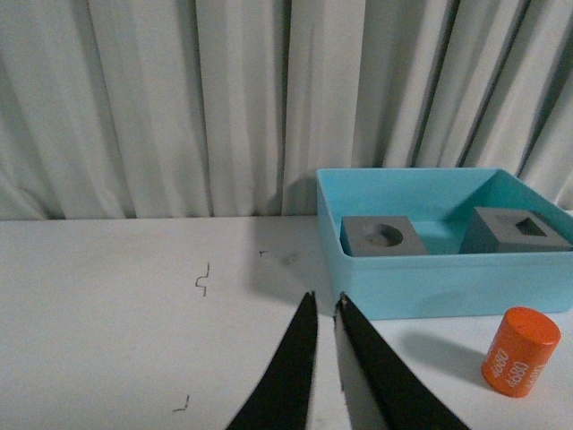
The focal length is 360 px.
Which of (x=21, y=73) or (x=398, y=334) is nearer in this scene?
(x=398, y=334)

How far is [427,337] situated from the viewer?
0.412 metres

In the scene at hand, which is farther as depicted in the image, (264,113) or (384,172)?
(384,172)

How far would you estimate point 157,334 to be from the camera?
0.413 meters

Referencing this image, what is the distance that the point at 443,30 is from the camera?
49.4 centimetres

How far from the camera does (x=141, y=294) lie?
0.471 metres

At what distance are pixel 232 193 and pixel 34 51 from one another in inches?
12.82

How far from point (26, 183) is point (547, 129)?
33.86 inches

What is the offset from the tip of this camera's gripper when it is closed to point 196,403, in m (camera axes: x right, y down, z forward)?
(-0.095, 0.155, 0.241)

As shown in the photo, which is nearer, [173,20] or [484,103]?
[173,20]

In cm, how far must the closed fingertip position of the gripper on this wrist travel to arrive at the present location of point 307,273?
41.0

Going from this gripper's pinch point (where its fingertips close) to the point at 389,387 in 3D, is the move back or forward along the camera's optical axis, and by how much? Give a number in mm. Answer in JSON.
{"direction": "back", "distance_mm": 36}

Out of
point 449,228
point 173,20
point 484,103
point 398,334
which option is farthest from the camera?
point 449,228

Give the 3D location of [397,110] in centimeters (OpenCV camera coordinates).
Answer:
(17.0, -16.7, 54.4)

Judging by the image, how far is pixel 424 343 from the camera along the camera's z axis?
405 mm

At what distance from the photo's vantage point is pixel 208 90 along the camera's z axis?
0.499 meters

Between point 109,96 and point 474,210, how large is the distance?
21.18 inches

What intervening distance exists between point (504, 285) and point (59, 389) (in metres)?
0.487

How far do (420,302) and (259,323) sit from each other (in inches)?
7.51

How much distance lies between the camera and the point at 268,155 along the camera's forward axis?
1.867 feet

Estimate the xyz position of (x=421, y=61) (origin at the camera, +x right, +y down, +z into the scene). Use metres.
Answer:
(0.191, -0.225, 0.502)

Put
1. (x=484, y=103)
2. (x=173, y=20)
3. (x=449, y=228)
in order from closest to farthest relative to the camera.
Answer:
(x=173, y=20) < (x=484, y=103) < (x=449, y=228)

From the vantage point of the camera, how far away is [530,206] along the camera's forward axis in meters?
0.519

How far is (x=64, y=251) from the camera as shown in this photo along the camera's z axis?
54.7 cm

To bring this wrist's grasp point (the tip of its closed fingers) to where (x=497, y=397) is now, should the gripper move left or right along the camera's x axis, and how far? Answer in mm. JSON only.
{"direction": "right", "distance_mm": 199}

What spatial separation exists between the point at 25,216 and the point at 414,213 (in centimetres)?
67.7

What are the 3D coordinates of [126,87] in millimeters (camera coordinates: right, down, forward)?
(-220, -183, 489)
